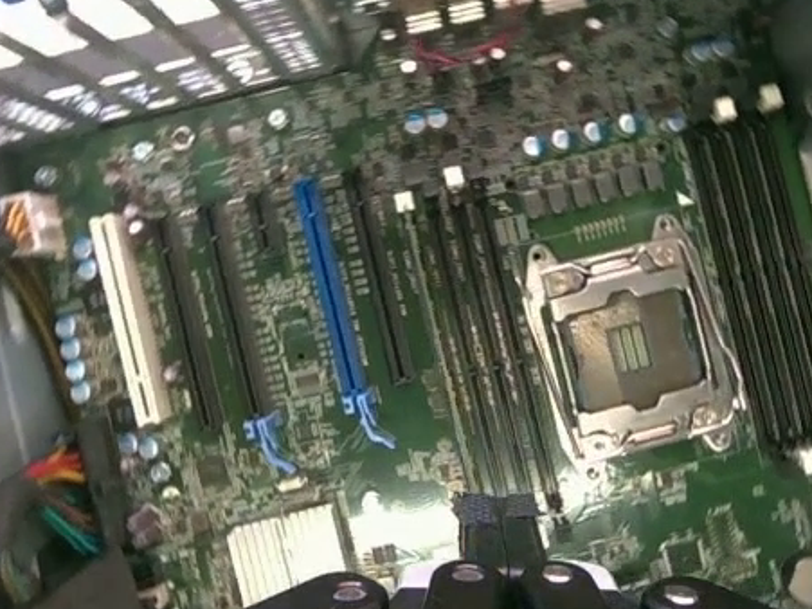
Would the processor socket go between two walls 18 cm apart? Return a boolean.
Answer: true
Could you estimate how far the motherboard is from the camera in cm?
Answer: ~29.4 cm
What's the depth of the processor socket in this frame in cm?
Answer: ~30.0 cm
